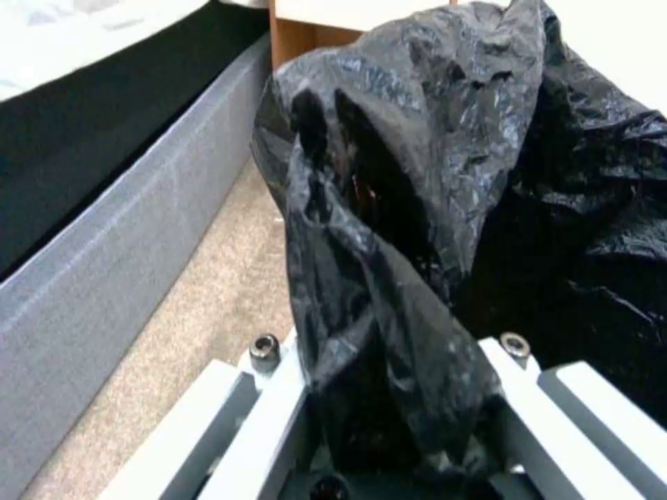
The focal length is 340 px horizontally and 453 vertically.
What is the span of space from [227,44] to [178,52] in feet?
0.562

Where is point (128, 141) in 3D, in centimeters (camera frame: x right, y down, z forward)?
(-32.3, -12.8, 53.2)

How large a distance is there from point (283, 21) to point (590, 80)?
0.731 metres

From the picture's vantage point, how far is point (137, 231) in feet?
1.750

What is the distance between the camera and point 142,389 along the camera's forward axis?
516 millimetres

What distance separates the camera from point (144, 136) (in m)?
0.561

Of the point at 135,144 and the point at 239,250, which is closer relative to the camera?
the point at 135,144

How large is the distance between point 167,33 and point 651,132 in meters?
0.643

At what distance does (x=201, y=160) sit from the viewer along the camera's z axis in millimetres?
674

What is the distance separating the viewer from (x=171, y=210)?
1.981 feet

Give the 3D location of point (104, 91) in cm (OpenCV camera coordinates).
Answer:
(-32.5, -16.9, 47.8)

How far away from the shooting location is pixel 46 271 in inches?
16.36

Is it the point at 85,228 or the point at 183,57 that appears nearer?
the point at 85,228

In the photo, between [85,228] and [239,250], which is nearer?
[85,228]

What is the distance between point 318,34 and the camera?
982mm

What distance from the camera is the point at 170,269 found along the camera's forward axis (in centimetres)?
62.4

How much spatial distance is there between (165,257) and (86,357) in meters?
0.174
